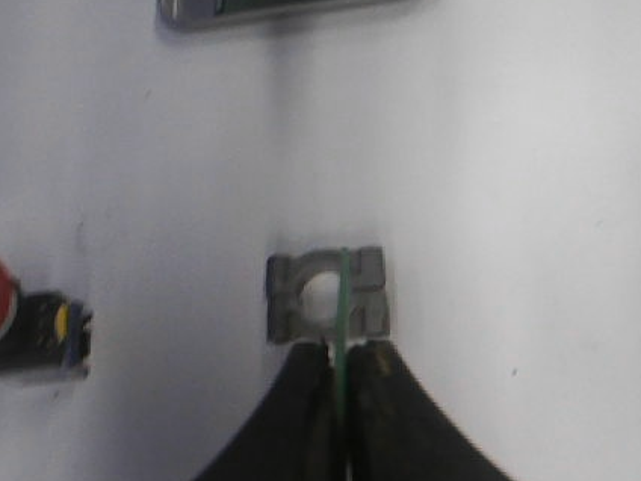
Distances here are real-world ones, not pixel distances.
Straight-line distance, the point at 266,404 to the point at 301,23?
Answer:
32.7 cm
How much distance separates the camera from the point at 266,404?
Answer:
9.4 cm
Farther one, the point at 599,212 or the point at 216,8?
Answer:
the point at 216,8
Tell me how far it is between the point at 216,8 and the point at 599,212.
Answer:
22.1 cm
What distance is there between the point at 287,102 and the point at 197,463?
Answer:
17.8 cm
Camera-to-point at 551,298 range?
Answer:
32.2 cm
